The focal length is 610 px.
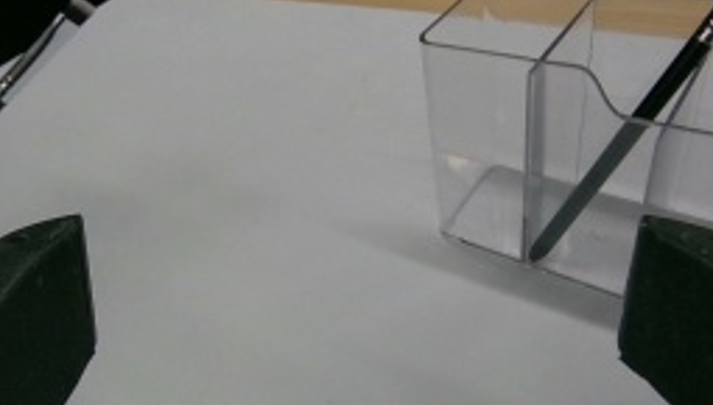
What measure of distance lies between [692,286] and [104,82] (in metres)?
0.475

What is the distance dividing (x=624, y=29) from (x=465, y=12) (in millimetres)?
60

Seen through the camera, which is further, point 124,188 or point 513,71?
point 124,188

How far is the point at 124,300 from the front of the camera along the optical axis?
0.289m

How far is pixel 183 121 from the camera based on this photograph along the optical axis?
408mm

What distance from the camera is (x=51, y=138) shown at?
1.384ft

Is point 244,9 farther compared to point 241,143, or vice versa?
point 244,9

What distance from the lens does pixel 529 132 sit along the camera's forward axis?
8.70 inches

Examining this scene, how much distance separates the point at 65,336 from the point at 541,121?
0.577 ft

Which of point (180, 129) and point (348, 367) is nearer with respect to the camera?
point (348, 367)

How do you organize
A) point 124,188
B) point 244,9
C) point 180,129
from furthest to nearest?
point 244,9 > point 180,129 > point 124,188

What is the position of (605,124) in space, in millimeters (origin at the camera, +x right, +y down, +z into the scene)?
(78, -25, 199)

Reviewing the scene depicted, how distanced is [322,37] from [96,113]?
180 millimetres

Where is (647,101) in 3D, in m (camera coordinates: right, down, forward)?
(0.102, -0.036, 0.224)

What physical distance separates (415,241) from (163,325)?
12.3 cm

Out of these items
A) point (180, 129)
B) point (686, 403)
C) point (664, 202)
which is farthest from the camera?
point (180, 129)

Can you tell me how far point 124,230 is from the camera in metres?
0.330

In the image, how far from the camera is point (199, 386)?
0.806 ft

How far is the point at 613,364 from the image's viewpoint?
8.96 inches

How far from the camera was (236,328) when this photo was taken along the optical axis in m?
0.266

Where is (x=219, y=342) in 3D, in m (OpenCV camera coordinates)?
(-0.060, 0.061, 0.261)

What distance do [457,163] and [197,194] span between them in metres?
0.161

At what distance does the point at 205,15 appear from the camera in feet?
1.777
